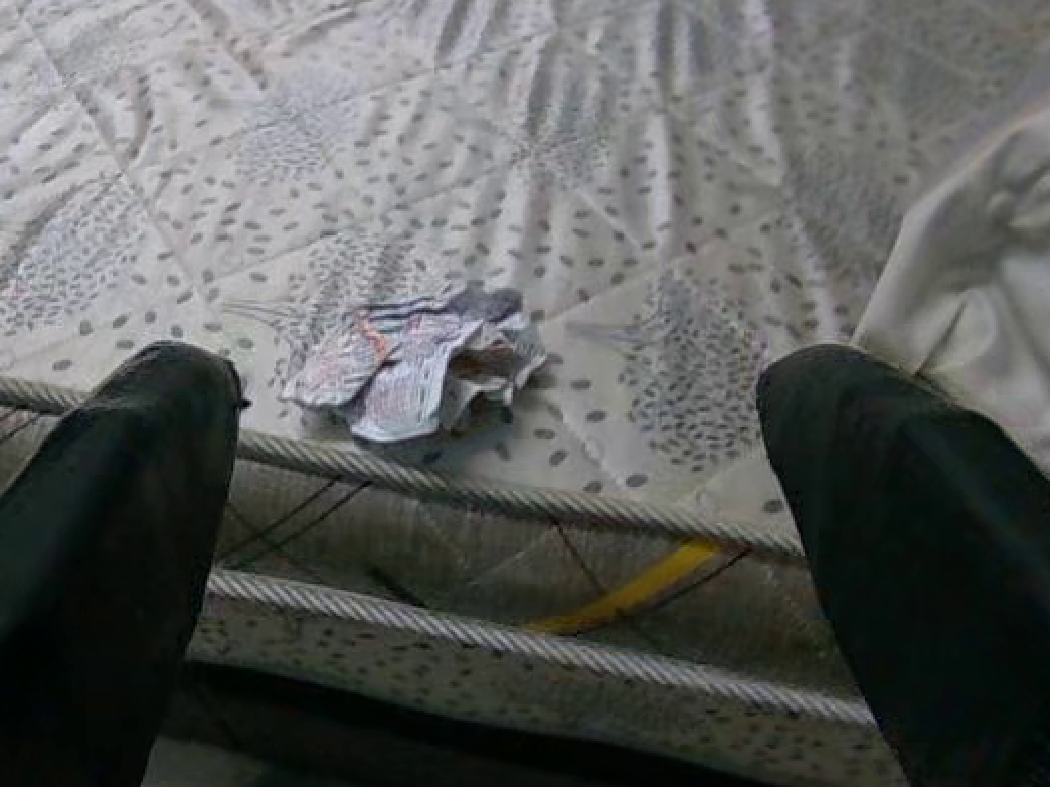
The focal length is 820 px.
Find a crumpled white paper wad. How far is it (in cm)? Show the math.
Location: (419, 361)
Opposite edges: (283, 392), (538, 341)
Size in the image = sqrt((538 - 283)^2 + (392 - 341)^2) = 260 px
True size ≈ 10.7 cm
Depth = focal length * true size / size in the image = 820 * 10.7 / 260 = 33.7 cm
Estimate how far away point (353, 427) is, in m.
0.325
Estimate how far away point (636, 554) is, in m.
0.313
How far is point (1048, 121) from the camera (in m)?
0.307
